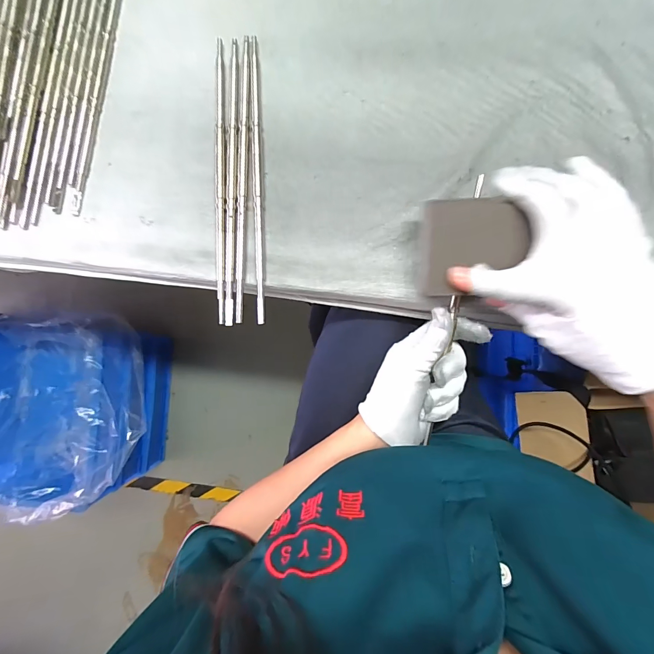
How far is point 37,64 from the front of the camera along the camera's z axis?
320 millimetres

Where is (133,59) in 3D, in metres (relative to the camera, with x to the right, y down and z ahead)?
(-0.184, -0.255, 0.327)

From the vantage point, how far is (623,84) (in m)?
0.287

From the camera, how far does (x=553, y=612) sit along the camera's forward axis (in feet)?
0.512

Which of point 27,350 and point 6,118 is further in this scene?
point 27,350

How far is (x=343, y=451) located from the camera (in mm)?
287

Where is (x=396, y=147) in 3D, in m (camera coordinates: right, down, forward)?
(0.061, -0.157, 0.301)

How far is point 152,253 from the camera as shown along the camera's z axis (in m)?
0.309

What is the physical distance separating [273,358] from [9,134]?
0.860 m

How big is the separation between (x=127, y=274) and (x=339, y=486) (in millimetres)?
264

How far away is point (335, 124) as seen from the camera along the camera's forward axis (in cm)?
30.8

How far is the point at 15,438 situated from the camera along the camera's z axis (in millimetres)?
870

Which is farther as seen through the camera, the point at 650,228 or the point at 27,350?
the point at 27,350

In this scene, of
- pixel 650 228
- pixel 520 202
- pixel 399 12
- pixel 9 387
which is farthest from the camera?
pixel 9 387

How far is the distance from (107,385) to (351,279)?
719mm

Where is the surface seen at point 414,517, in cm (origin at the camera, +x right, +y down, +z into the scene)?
(5.3, 11.5, 20.6)

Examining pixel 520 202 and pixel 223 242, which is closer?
pixel 520 202

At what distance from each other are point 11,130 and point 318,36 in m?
0.295

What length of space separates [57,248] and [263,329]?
2.601 feet

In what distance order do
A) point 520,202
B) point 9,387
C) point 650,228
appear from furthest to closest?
1. point 9,387
2. point 650,228
3. point 520,202

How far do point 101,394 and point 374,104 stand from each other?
77.9cm

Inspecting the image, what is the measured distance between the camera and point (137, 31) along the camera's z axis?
32.8 cm

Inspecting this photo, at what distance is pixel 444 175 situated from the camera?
29.4cm
